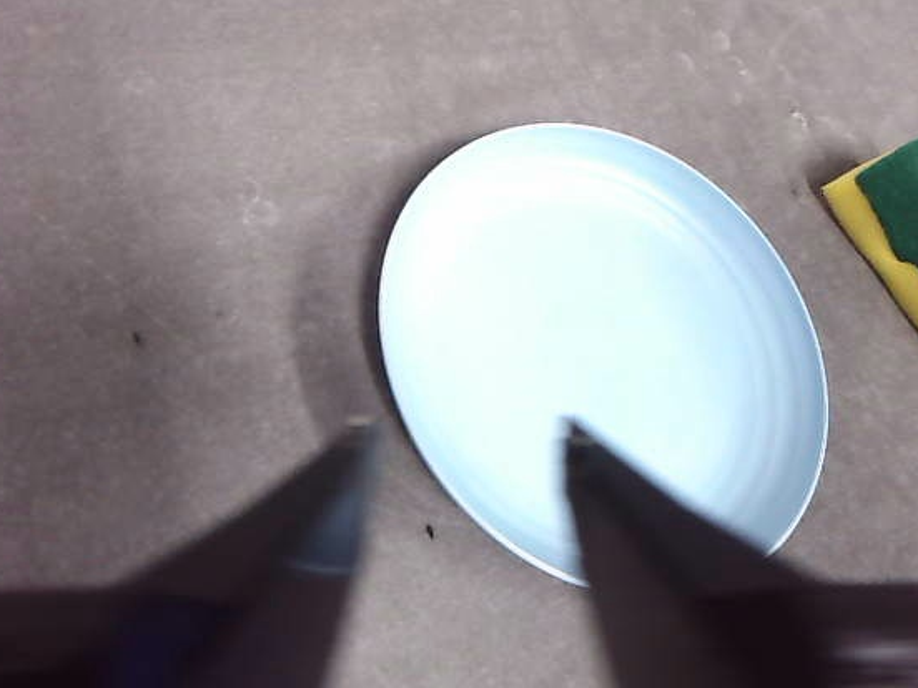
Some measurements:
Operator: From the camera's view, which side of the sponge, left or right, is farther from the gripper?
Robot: right
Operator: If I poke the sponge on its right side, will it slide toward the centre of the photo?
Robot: yes
